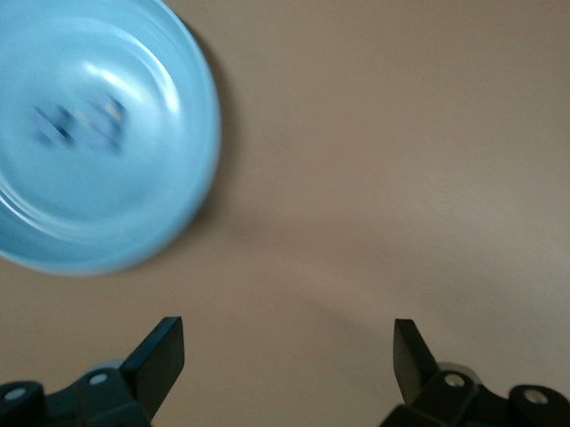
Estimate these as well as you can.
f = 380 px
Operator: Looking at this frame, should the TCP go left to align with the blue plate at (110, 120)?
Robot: yes
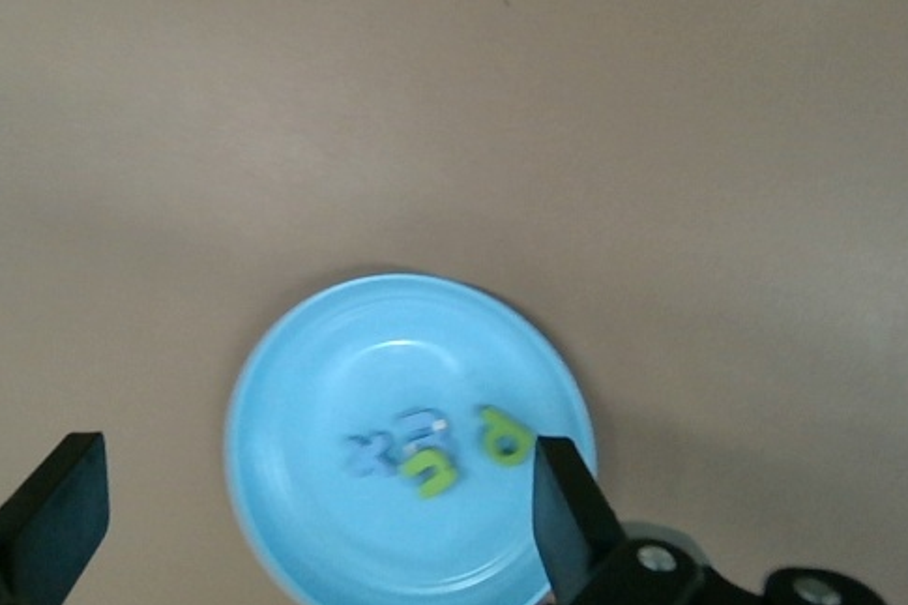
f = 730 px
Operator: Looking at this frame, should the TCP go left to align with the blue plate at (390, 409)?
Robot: no
